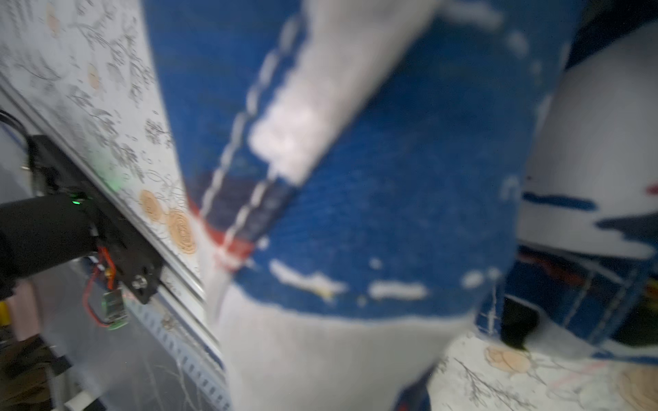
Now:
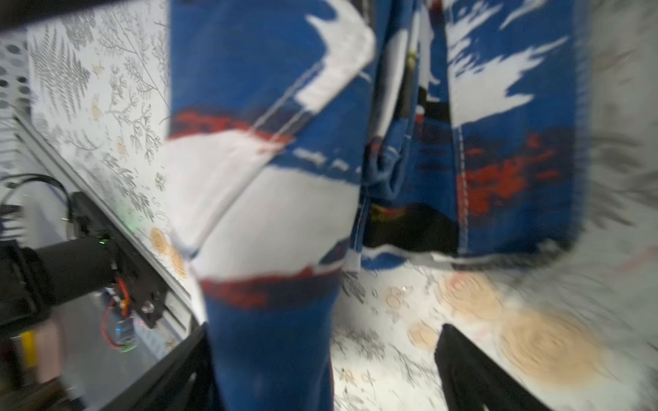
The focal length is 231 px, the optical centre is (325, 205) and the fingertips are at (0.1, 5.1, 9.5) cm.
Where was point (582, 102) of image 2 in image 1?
out of view
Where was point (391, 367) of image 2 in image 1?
[451, 382]
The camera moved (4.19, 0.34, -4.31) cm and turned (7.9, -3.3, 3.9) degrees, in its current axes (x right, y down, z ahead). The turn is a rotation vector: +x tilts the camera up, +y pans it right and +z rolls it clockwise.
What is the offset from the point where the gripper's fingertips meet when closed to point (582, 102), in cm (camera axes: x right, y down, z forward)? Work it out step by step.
Match in image 1: out of view, so can't triangulate
Depth ≈ 9.4 cm
Right of the camera ≈ 10.5 cm
Down from the camera ≈ -3.9 cm
From the fingertips = (right, down, depth) − fingertips = (10.5, -3.9, 9.4) − (0.1, 5.1, 9.5) = (10.4, -9.0, -0.1) cm
Is that point where the fingertips would close? no
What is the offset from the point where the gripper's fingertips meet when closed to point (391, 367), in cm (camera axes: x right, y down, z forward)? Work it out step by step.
Match in image 1: (451, 382)
Lens distortion: small
Corrected for the turn = (451, 382) rotated by (-7.9, 3.3, -3.9) degrees = (502, 436)
Parallax in x = 502 − 391 = 111 px
Pixels from centre = 502 − 325 = 177 px
Depth = (focal length × move right − pixels from centre × move ahead) ÷ parallax = (231 × 4.19 − 177 × (-4.31)) ÷ 111 = (967.89 − (-762.87)) ÷ 111 = 1730.76 ÷ 111 = 15.6 cm
Right of the camera ≈ 4.4 cm
Down from the camera ≈ 10.3 cm
From the fingertips = (right, down, depth) − fingertips = (4.4, 10.3, 15.6) − (0.1, 5.1, 9.5) = (4.3, 5.2, 6.1) cm
Is that point where the fingertips would close? no
